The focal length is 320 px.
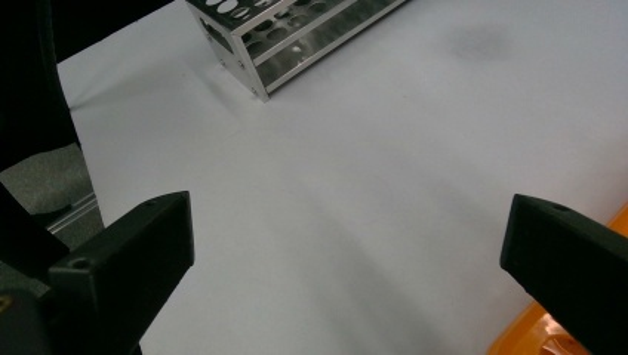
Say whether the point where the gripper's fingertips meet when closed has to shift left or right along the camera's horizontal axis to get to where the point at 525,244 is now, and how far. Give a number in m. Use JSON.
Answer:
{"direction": "right", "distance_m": 0.045}

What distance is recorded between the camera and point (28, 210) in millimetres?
1315

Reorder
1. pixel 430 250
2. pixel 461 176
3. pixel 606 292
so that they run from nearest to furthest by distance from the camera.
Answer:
1. pixel 606 292
2. pixel 430 250
3. pixel 461 176

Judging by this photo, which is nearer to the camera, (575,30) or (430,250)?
(430,250)

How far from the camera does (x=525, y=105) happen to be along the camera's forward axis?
0.230 m

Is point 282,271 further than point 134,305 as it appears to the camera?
Yes

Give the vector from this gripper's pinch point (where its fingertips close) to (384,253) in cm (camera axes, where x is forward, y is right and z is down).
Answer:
(8.3, 3.4, 4.0)

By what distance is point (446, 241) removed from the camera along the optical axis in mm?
189

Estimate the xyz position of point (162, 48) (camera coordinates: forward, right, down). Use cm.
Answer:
(41.1, -19.5, -16.6)

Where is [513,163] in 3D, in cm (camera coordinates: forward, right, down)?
(20.7, 12.9, -0.9)

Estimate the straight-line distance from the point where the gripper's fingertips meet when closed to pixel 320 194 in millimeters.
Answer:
117

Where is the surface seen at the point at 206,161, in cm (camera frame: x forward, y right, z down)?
(27.6, -9.2, -1.3)

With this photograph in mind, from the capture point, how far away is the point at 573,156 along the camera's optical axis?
0.200 metres

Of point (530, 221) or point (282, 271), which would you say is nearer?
point (530, 221)

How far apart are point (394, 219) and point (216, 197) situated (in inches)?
5.35

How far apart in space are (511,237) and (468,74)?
0.213 metres

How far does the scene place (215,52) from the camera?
0.344 metres

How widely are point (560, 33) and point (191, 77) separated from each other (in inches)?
13.78

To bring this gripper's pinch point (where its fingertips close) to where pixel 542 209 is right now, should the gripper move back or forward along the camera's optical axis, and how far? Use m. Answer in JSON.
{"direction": "back", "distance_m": 0.035}

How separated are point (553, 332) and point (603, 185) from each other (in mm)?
117

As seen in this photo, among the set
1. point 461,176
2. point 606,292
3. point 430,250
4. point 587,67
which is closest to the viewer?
point 606,292

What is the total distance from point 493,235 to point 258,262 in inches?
5.69

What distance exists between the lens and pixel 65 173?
54.85 inches

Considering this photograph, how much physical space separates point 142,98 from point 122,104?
0.026 metres

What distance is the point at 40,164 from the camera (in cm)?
148.0

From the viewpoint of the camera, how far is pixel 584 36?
0.254 m

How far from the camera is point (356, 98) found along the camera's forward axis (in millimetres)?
276
